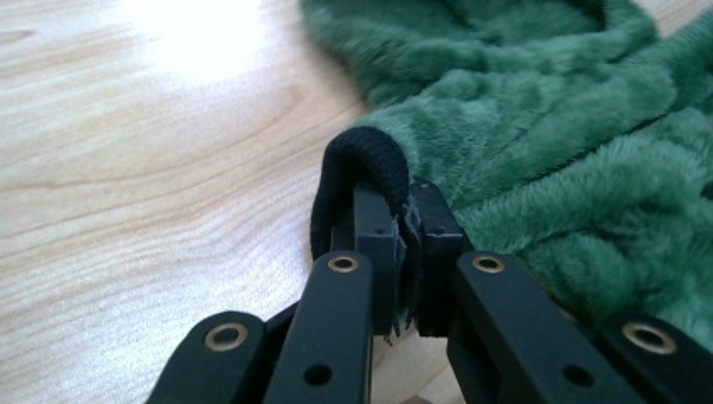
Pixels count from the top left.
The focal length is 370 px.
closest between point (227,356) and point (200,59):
Point (227,356)
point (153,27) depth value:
13.9 cm
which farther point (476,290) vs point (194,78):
Point (194,78)
